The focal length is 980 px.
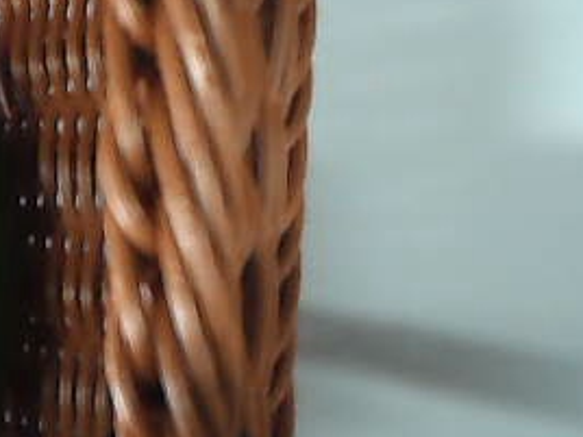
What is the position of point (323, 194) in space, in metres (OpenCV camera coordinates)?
(0.007, -0.005, 0.226)

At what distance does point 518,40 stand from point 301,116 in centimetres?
8.7

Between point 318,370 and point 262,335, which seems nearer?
point 262,335

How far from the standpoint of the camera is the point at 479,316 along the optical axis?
0.667 feet

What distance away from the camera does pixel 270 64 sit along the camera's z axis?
120 mm

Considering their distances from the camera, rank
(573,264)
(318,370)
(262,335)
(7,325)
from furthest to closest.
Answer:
1. (318,370)
2. (573,264)
3. (7,325)
4. (262,335)

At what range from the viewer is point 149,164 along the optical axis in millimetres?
109

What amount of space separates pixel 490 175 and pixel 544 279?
0.079ft

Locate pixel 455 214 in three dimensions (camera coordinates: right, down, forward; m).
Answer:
(0.034, -0.001, 0.209)

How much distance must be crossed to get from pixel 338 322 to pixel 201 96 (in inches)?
4.77

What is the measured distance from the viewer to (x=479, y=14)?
0.697 ft

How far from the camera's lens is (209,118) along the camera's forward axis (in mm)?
106

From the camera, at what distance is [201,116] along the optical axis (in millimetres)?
107

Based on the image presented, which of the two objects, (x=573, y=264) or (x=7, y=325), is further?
(x=573, y=264)

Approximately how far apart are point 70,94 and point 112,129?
8.5 centimetres

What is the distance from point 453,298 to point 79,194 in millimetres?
80

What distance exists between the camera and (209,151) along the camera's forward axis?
10.7cm

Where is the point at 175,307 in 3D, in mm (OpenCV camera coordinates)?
(-13, 10, 106)

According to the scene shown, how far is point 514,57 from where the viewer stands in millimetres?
208

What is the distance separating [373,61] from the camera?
22.4 centimetres

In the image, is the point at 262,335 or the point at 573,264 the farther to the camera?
the point at 573,264

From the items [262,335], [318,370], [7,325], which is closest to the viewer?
[262,335]
